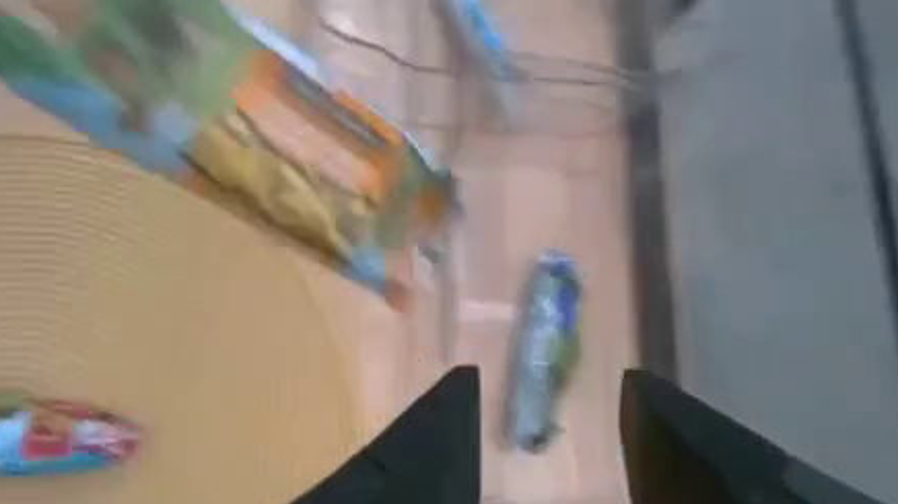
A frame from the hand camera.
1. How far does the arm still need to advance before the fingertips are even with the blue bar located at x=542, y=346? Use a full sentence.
Moving straight along its axis, the tool tip reaches the level of the blue bar located at x=542, y=346 after 267 mm.
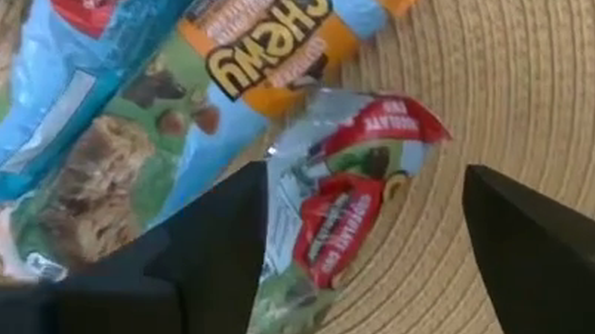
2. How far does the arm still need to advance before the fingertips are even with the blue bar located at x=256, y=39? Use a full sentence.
Moving straight along its axis, the tool tip reaches the level of the blue bar located at x=256, y=39 after 14 mm.
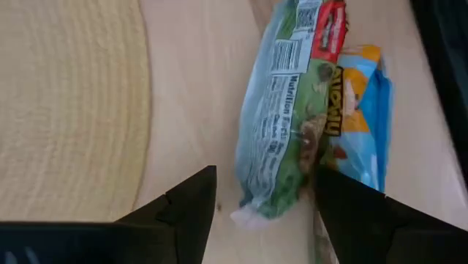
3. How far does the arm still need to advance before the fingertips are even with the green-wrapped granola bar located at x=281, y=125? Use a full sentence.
Moving straight along its axis, the tool tip reaches the level of the green-wrapped granola bar located at x=281, y=125 after 7 mm.
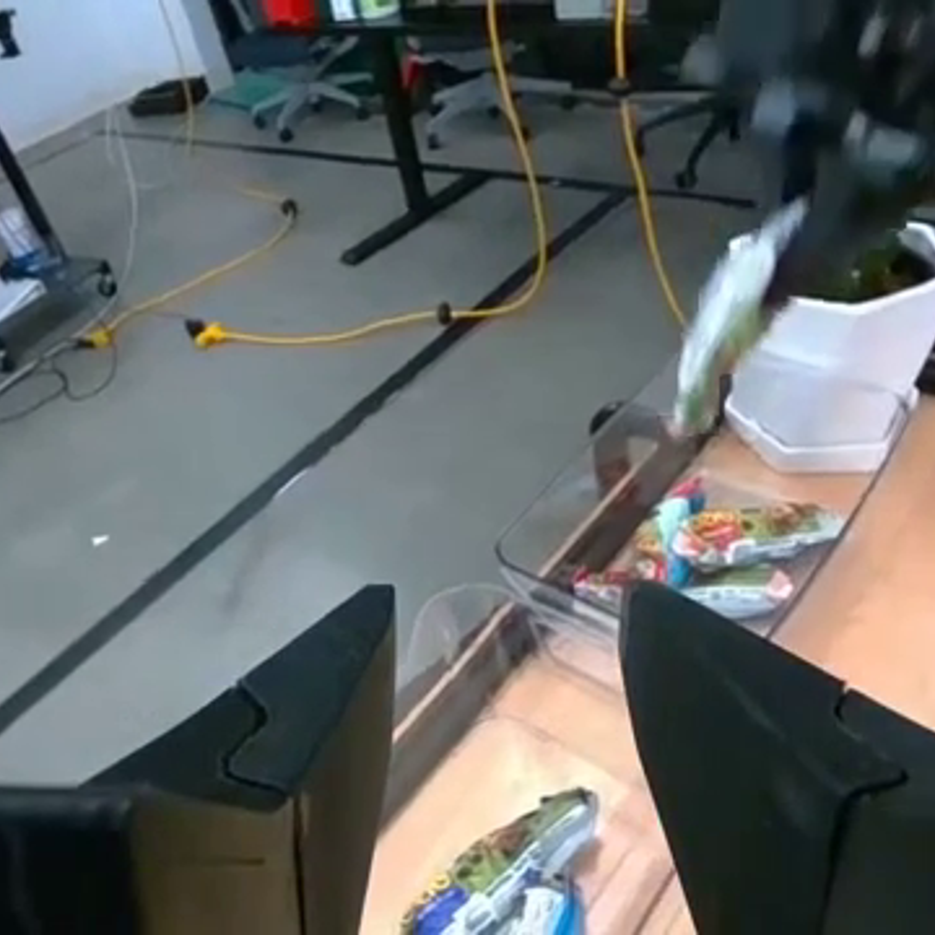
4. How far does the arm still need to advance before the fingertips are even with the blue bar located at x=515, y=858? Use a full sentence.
Moving straight along its axis, the tool tip reaches the level of the blue bar located at x=515, y=858 after 236 mm.
